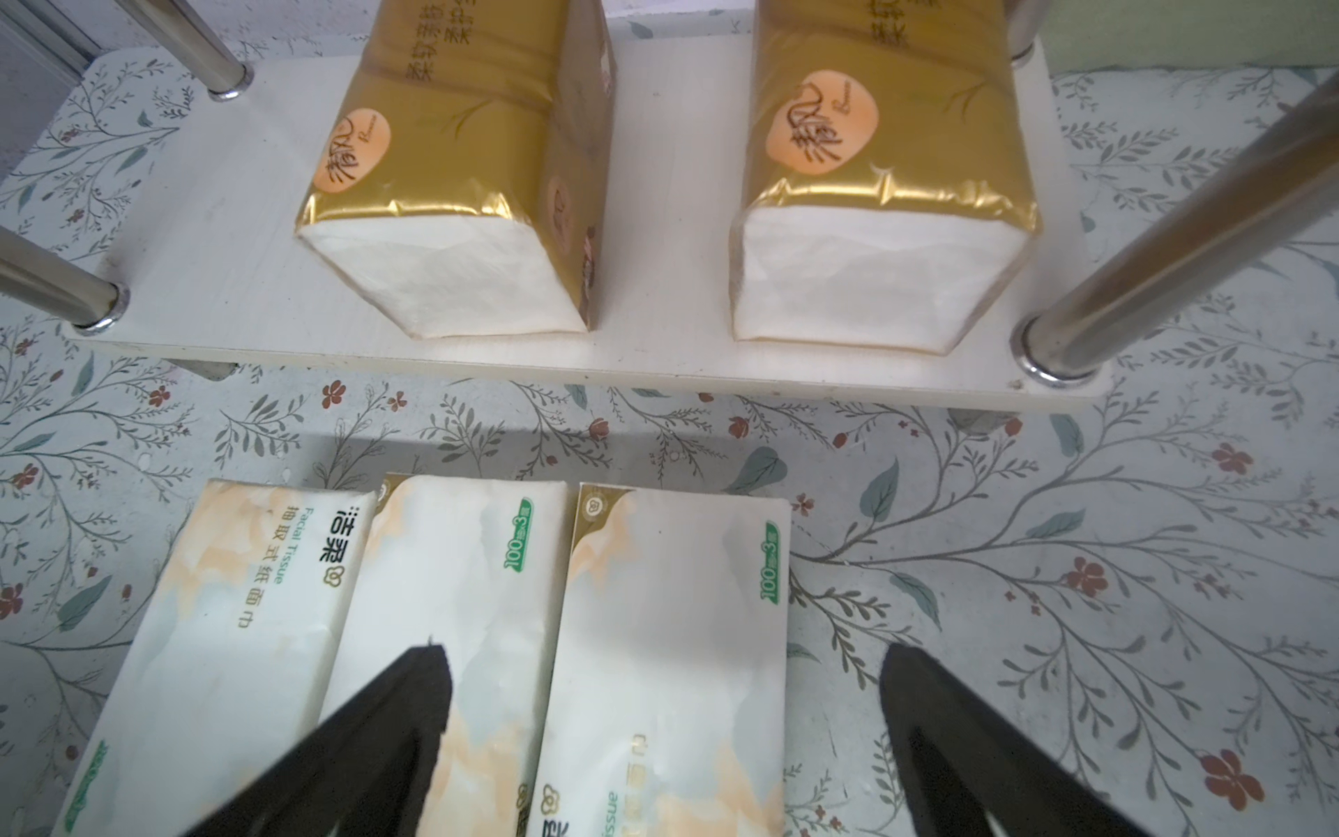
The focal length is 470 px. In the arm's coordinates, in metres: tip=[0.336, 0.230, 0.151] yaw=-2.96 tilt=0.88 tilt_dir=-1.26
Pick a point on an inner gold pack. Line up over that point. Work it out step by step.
Inner gold pack: pixel (448, 144)
Going straight down, the gripper lands at: (700, 657)
Error right in the image ≈ -0.069 m
Error up in the image ≈ 0.141 m
Image right, in the arm's axes = (cos(yaw), sin(yaw)) = (cos(-2.96), sin(-2.96)) = (-0.984, -0.181)
Image up, in the arm's axes = (-sin(yaw), cos(yaw)) = (0.181, -0.984)
Move = error right × image right + error up × image up = -0.069 × (-0.984, -0.181) + 0.141 × (0.181, -0.984) = (0.093, -0.126) m
Goal = tip + move = (0.336, 0.230) + (0.093, -0.126) = (0.429, 0.104) m
Length of the move = √(0.093² + (-0.126)²) = 0.157 m
Lined up before the move (within 0.02 m)? 0.157 ≥ 0.02, so no
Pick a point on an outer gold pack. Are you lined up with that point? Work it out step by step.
Outer gold pack: pixel (883, 144)
Going straight down, the gripper lands at: (700, 657)
Error right in the image ≈ 0.060 m
Error up in the image ≈ 0.118 m
Image right, in the arm's axes = (cos(yaw), sin(yaw)) = (cos(-2.96), sin(-2.96)) = (-0.984, -0.181)
Image up, in the arm's axes = (-sin(yaw), cos(yaw)) = (0.181, -0.984)
Move = error right × image right + error up × image up = 0.060 × (-0.984, -0.181) + 0.118 × (0.181, -0.984) = (-0.038, -0.127) m
Goal = tip + move = (0.336, 0.230) + (-0.038, -0.127) = (0.298, 0.103) m
Length of the move = √((-0.038)² + (-0.127)²) = 0.133 m
Lined up (within 0.02 m)? 0.133 ≥ 0.02, so no
